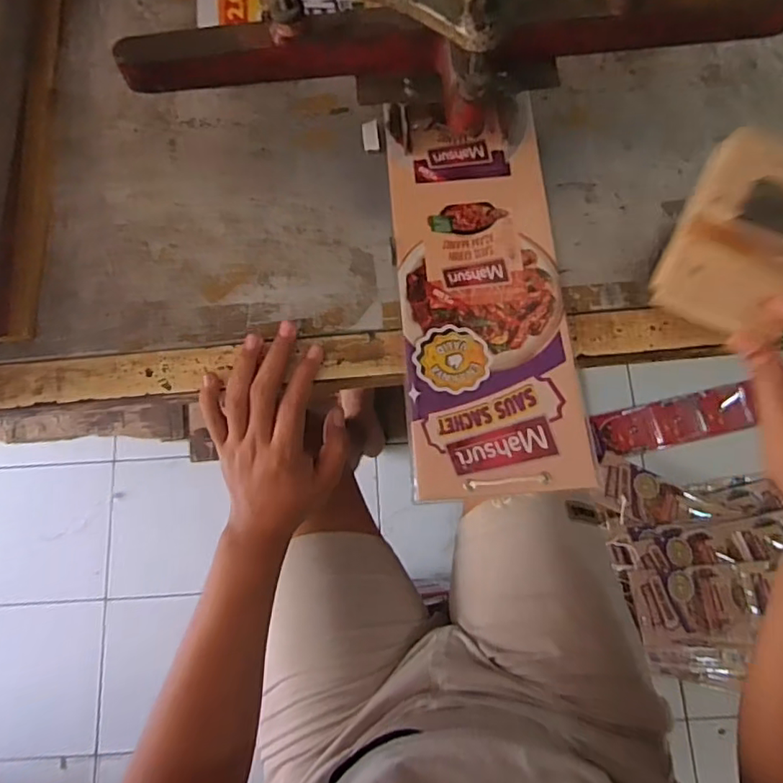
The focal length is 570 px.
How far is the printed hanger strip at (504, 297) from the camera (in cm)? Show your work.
Opposite edges: (509, 98), (550, 491)
Physical size ≈ 30.0 cm
Size in the image = √((550 − 509)² + (491 − 98)²) = 395 px
Distance = focal length × physical size / size in the image = 570 × 30.0 / 395 = 43.3 cm
